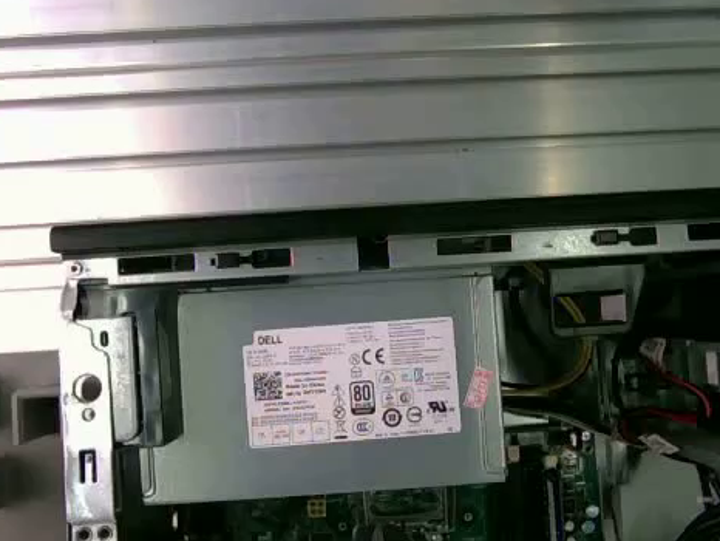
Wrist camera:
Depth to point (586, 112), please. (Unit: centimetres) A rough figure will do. 40 centimetres, roughly.
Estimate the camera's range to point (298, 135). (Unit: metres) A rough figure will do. The depth is 0.39 metres.
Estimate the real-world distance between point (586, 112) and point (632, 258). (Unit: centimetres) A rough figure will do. 21 centimetres
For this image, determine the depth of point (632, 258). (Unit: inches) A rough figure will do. It's roughly 9 inches from the lens.
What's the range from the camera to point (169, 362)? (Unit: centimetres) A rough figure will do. Depth: 22 centimetres.
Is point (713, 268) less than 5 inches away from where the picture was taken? no
